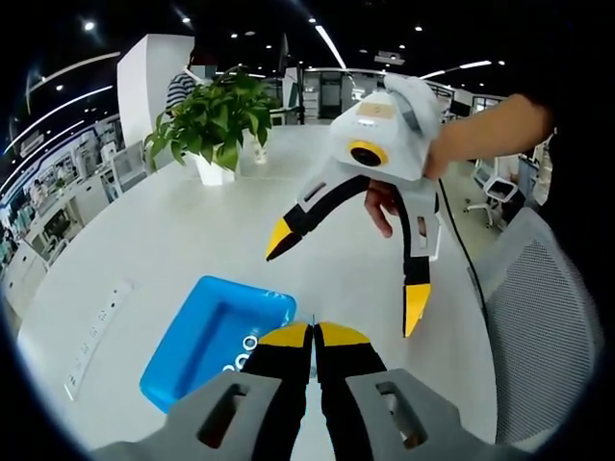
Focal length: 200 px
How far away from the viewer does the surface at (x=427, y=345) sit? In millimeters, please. The camera is 183 mm from the surface at (x=427, y=345).
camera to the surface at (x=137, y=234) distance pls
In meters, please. That's 0.380 m.
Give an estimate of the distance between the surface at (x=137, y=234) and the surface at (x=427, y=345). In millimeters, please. Just about 620 mm.
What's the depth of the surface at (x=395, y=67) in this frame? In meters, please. Around 3.902 m.
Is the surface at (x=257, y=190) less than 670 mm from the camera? Yes.
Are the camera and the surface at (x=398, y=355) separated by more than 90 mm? Yes.
